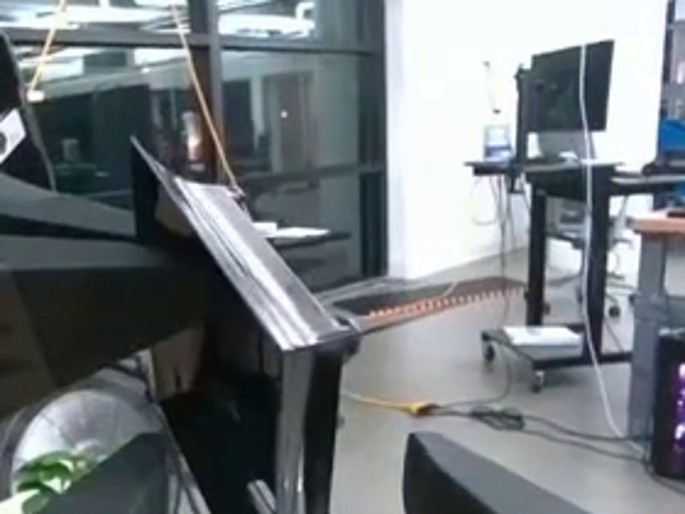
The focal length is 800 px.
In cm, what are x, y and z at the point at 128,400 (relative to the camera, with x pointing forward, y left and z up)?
(209.5, 58.7, -39.1)

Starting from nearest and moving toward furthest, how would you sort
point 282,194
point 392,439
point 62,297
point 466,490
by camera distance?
point 466,490 < point 62,297 < point 392,439 < point 282,194

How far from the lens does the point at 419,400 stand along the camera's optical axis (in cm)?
350.7

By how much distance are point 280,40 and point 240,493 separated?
4961 mm

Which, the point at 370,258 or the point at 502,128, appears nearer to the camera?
the point at 502,128

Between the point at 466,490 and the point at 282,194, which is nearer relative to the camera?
the point at 466,490

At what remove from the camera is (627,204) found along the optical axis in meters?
3.58

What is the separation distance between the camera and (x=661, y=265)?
3.04m

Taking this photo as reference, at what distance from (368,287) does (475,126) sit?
1286 mm

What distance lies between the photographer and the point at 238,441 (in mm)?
134

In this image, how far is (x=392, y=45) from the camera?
5.32 meters

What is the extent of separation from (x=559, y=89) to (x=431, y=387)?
1366mm

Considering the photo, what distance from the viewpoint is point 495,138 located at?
3803mm

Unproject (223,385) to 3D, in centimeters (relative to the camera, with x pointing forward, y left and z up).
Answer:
(13.9, 2.1, -2.3)

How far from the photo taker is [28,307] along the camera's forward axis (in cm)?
13.7

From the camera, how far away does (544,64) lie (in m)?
3.52

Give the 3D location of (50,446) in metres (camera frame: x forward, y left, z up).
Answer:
(1.932, 0.753, -0.487)

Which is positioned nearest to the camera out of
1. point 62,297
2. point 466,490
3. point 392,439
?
point 466,490

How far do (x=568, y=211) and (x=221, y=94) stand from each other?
2046mm

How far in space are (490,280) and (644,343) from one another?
2492mm

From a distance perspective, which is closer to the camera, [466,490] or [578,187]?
[466,490]

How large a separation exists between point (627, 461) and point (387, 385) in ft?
3.65

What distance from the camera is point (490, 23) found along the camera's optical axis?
5467 millimetres
